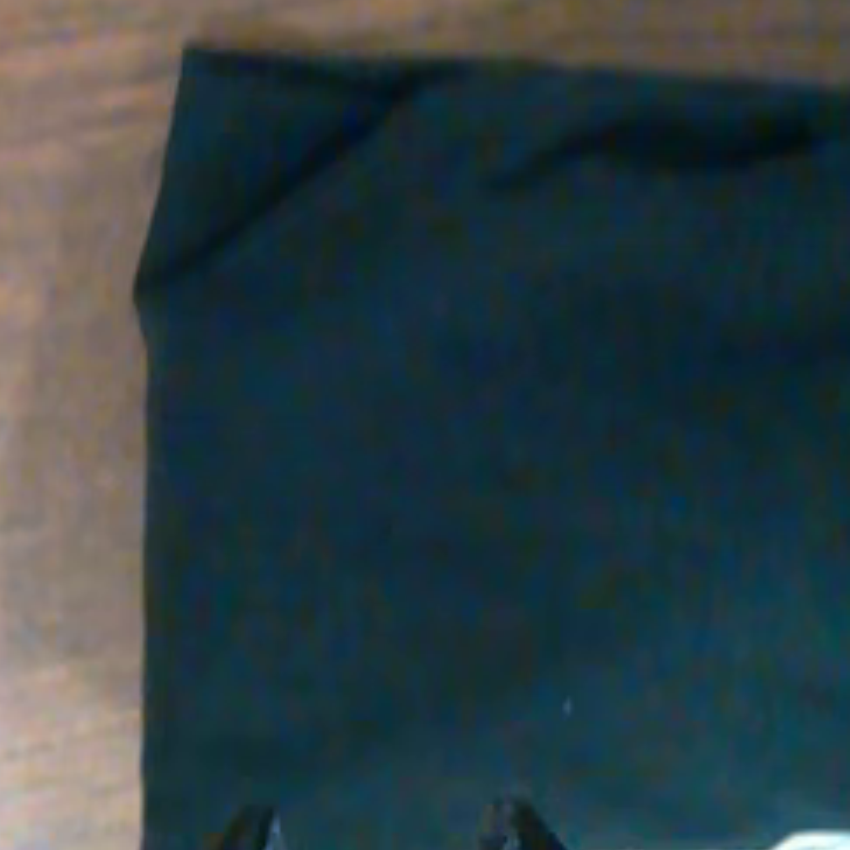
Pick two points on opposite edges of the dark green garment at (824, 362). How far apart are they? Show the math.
True size ≈ 12.1 cm
Edges: (821, 91), (830, 826)
Size in pixels = √((830 - 821)² + (826 - 91)²) = 735 px
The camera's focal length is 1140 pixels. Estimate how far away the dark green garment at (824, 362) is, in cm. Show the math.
Depth = focal length · true size / size in pixels = 1140 · 12.1 / 735 = 18.8 cm
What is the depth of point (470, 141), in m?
0.170
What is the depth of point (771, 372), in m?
0.172
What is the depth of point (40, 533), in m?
0.202
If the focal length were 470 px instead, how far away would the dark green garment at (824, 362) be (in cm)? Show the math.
Depth = focal length · true size / size in pixels = 470 · 12.1 / 735 = 7.7 cm
